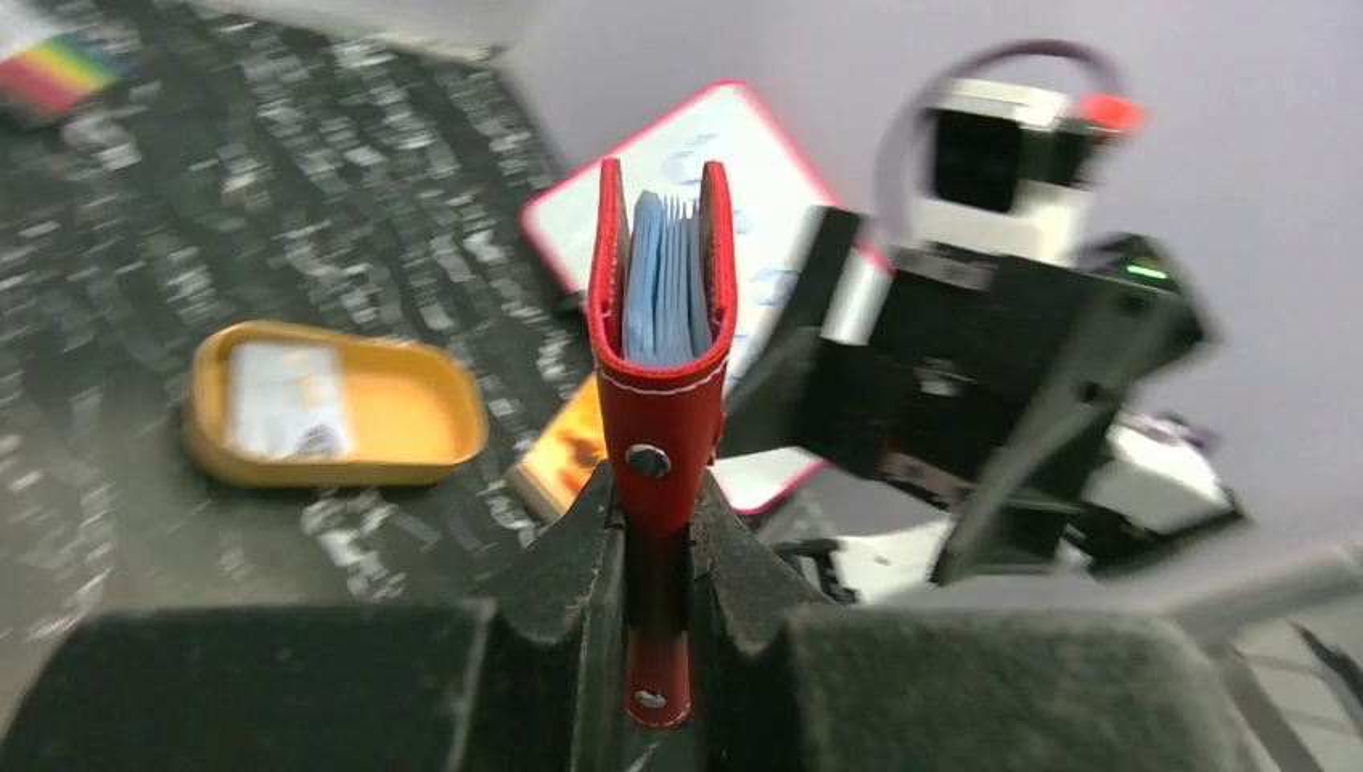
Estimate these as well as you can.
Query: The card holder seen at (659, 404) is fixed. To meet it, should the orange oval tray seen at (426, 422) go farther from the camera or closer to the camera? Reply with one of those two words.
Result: Closer.
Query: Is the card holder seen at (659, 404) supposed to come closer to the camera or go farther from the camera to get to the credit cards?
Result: Farther.
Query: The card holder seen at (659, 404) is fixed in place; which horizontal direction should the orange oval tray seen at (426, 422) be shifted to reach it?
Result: Right.
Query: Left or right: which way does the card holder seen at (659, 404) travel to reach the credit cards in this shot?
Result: Left.
